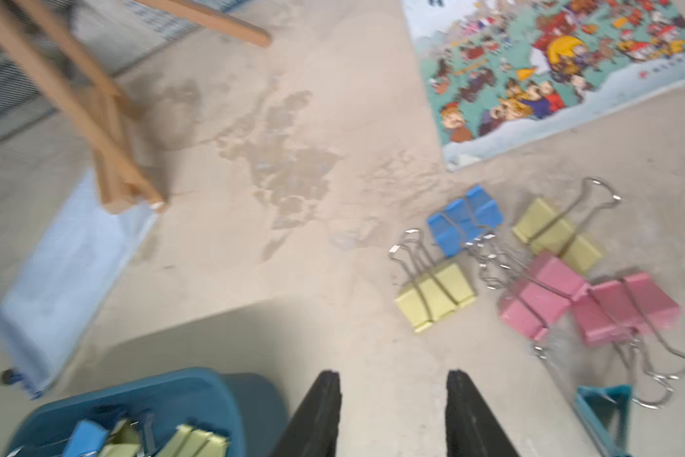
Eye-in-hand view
<question>After turning the image 90 degrees counterclockwise, is the yellow binder clip located at (438,290) above or below the book?</question>
<answer>below</answer>
<question>Suppose a fan blew on the blue binder clip located at (470,215) from the side that faces the centre of the picture. Which way would it get pushed, right or left?</question>
<answer>right</answer>
<question>Cropping in from just one edge, from which edge, bottom or top, would the yellow binder clip located at (438,290) survive longer than the book?</question>
<answer>top</answer>
<question>If the yellow binder clip located at (438,290) were pulled directly toward the book, would it move to the left or right in the image?</question>
<answer>right</answer>
